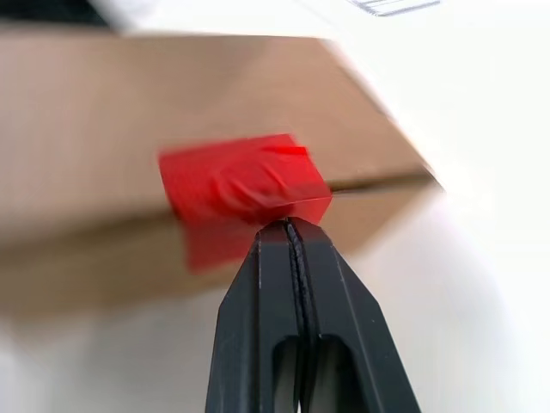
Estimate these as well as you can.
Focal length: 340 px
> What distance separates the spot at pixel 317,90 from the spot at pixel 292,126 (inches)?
1.2 inches
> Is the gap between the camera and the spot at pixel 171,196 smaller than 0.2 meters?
Yes
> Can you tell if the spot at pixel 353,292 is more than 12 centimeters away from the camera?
No
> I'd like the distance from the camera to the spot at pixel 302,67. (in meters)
0.143 meters
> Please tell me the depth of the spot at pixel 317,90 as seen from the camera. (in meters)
0.133 meters
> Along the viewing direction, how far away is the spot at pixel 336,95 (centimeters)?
13.3 centimeters
